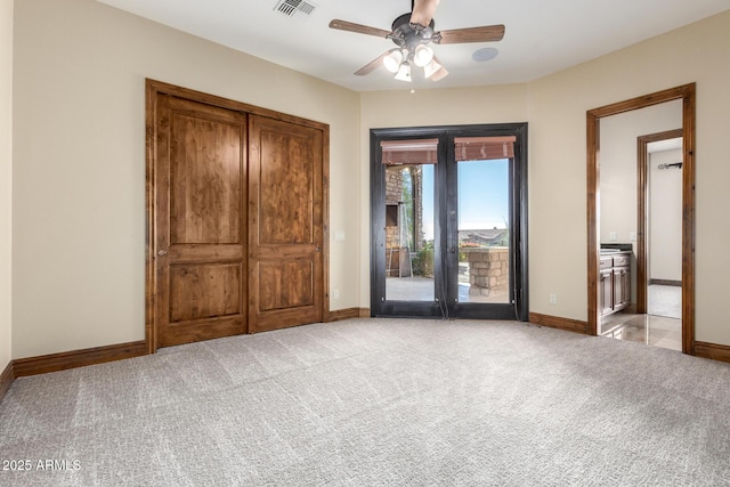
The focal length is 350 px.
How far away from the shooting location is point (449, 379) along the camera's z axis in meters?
2.58

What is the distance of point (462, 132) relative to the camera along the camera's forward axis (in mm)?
4574

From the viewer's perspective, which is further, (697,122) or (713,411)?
(697,122)

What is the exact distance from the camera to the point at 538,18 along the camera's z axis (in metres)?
3.16

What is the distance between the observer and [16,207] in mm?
2631

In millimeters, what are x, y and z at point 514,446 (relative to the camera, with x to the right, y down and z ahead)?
(745, 1008, 1725)

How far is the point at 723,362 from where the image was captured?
3.00 meters

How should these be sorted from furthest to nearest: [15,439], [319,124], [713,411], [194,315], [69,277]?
1. [319,124]
2. [194,315]
3. [69,277]
4. [713,411]
5. [15,439]

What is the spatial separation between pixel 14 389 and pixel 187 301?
1332mm

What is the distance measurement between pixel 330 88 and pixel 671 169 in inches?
284

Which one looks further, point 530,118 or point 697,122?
point 530,118

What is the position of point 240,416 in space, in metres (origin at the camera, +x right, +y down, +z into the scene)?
(-0.73, 1.02, 2.04)

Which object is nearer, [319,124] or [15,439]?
[15,439]

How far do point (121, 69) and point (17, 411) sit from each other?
8.97 feet

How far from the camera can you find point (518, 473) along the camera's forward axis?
152cm

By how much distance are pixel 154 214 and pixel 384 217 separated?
8.84 feet

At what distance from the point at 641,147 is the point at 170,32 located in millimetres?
6231

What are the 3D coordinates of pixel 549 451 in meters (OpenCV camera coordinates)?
(0.90, 1.01, 1.69)

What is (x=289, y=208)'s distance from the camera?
13.8 feet

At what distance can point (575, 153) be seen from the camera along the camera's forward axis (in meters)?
4.07

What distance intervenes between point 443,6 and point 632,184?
4.19 m

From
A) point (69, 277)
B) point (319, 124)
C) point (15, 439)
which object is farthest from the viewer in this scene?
point (319, 124)

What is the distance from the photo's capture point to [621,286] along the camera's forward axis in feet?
16.5
